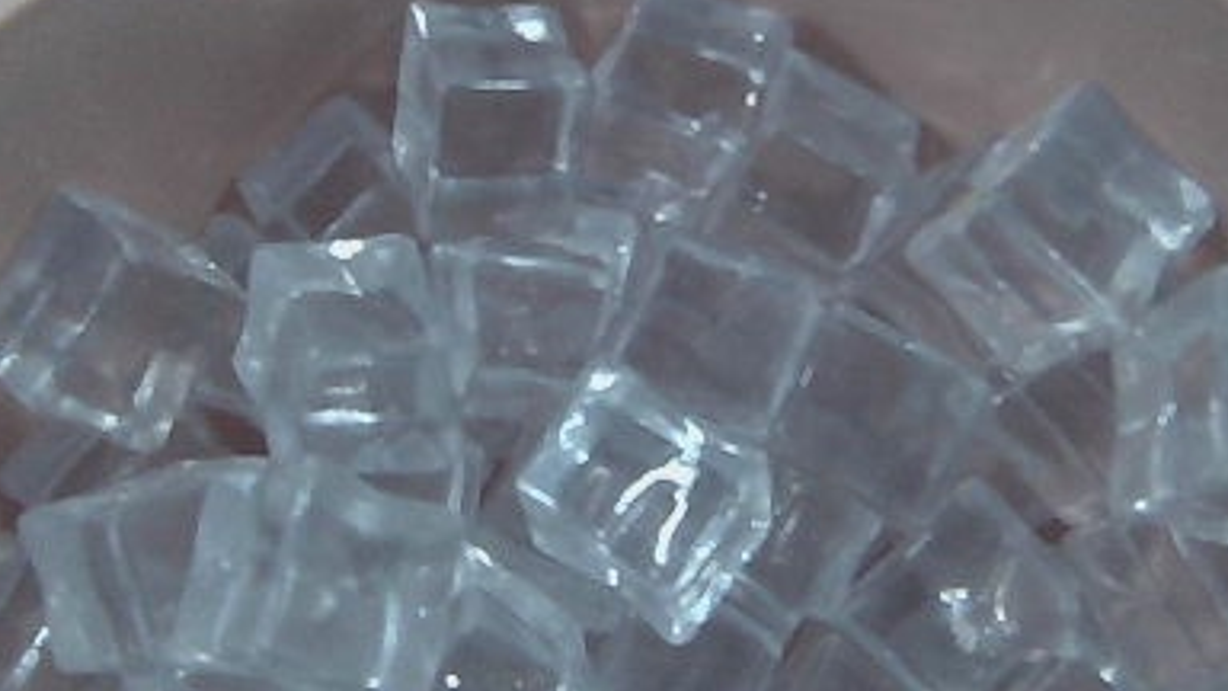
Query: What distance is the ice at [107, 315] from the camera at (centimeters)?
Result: approx. 17.5 cm
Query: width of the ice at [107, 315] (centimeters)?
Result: approx. 2.6 cm
